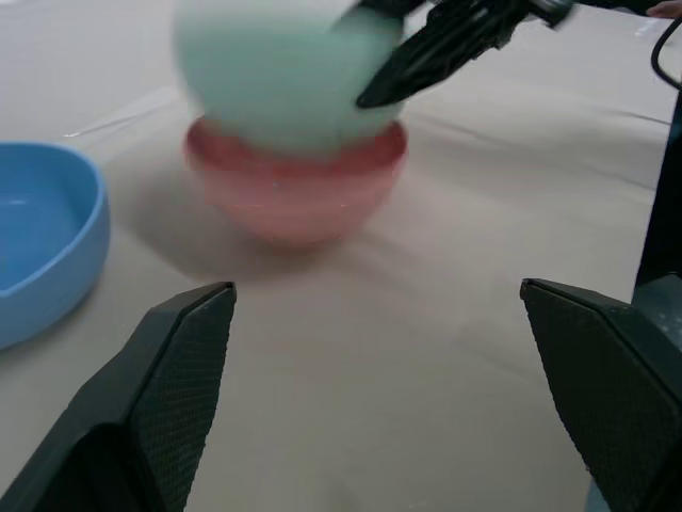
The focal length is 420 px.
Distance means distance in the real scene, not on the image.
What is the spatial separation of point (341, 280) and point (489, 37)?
0.464 ft

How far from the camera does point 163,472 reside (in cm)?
6.2

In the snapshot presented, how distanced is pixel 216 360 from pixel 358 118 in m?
0.163

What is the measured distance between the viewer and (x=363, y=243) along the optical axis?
0.255m

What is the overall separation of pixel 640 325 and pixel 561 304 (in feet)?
0.054

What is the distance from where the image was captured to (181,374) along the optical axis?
68 millimetres

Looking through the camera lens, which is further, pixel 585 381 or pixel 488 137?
pixel 488 137

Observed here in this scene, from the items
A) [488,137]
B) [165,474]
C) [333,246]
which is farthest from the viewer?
[488,137]

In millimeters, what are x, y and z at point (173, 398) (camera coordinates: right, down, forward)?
(-26, 22, 65)

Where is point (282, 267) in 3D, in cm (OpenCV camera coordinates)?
(-3.3, 0.5, 24.0)

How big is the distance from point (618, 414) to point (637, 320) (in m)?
0.016

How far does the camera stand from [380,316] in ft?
0.728

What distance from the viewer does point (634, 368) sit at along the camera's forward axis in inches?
2.52

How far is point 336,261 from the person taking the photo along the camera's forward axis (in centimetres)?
24.4

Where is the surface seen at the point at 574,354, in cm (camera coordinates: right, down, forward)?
(4.4, 1.8, 7.9)

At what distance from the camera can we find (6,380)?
181mm

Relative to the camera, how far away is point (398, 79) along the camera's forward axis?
7.57 inches

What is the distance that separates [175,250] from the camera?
0.244 m

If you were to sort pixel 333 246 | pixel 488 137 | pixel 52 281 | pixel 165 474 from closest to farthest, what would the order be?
pixel 165 474 → pixel 52 281 → pixel 333 246 → pixel 488 137

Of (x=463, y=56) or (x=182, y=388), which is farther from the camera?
(x=463, y=56)

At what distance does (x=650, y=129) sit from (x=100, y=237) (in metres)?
0.461

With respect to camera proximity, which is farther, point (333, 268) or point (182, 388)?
point (333, 268)

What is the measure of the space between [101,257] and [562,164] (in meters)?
0.338
